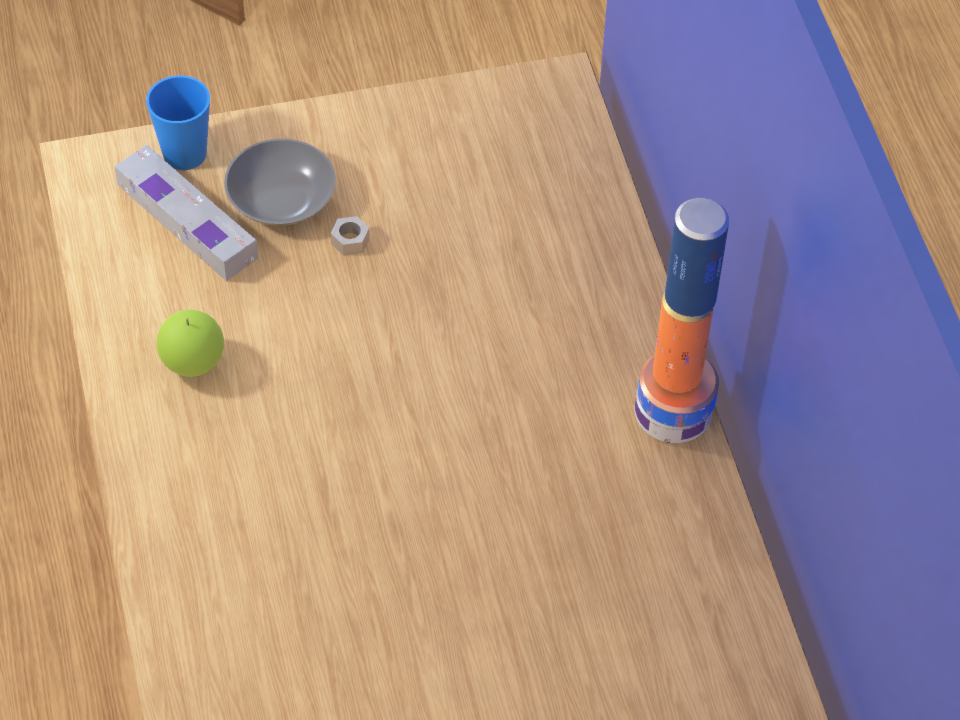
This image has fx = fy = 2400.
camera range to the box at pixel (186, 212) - 2.73 m
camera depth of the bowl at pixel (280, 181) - 2.80 m
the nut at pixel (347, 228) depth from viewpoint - 2.75 m
